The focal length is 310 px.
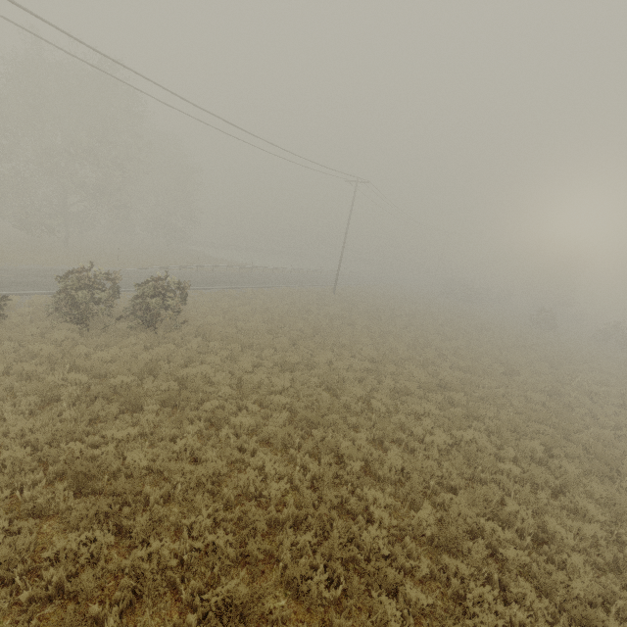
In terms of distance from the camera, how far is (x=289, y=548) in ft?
18.8

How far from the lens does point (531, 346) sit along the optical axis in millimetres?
25016

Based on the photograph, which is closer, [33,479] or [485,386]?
[33,479]

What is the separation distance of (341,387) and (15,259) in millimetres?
26902

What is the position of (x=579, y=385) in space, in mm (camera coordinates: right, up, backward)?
(15391, -4167, -18141)

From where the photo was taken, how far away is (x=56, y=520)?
530 cm

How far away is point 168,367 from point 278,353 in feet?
17.2

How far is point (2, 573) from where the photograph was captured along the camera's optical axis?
4.53 meters

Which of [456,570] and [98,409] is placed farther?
[98,409]

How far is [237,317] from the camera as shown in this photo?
19328 millimetres

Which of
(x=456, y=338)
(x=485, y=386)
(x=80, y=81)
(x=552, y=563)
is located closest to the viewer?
(x=552, y=563)

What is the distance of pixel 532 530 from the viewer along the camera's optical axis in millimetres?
6762

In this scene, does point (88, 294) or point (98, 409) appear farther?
point (88, 294)

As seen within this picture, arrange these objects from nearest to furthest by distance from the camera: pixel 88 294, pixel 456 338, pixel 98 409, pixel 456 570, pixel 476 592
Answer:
pixel 476 592 → pixel 456 570 → pixel 98 409 → pixel 88 294 → pixel 456 338

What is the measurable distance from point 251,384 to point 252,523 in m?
5.45

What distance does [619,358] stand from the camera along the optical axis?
2659 centimetres

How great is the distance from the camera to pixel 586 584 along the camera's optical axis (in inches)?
228

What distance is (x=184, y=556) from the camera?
5.20 metres

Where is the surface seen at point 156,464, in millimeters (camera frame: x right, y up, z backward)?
(-3581, -3448, -7141)
